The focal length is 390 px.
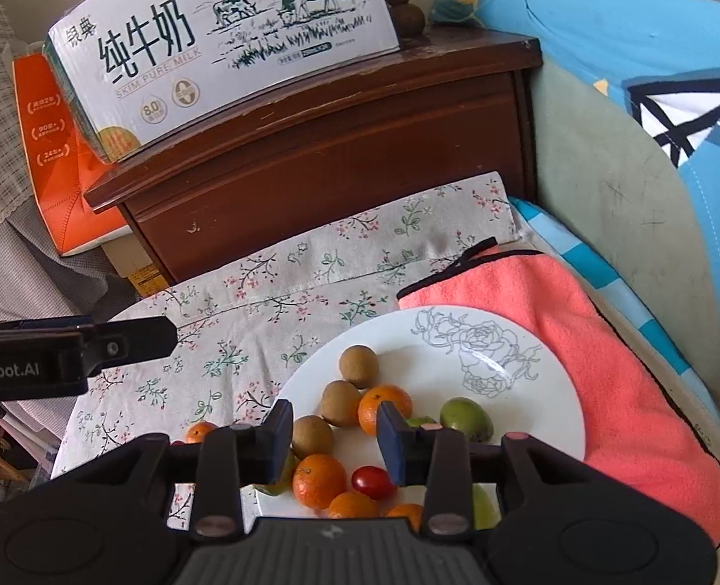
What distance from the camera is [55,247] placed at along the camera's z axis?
0.470 metres

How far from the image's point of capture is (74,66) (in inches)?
11.82

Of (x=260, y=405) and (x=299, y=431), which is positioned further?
(x=260, y=405)

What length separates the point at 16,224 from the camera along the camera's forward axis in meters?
0.419

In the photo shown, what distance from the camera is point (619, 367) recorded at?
0.203m

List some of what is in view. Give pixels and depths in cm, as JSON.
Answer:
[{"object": "floral cloth", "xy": [283, 289], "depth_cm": 39.6}, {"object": "white plate", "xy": [522, 342], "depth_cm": 24.2}, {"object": "pink towel", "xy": [601, 358], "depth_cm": 21.1}, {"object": "red cherry tomato", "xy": [371, 480], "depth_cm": 20.0}]

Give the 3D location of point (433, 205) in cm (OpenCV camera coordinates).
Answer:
(7.6, -8.9, 39.3)

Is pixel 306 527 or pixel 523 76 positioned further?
pixel 523 76

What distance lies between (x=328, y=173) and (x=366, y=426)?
0.844ft

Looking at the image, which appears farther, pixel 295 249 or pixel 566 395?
pixel 295 249

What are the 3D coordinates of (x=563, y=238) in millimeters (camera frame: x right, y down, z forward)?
(201, -55, 352)

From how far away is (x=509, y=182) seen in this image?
16.53 inches

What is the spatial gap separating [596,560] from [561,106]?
38.5 centimetres

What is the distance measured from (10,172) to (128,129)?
10.58 inches

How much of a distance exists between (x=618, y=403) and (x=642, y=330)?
9.8 cm

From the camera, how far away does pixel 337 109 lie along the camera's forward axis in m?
0.333

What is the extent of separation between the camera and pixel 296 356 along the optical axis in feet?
1.055

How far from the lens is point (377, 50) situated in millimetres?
357
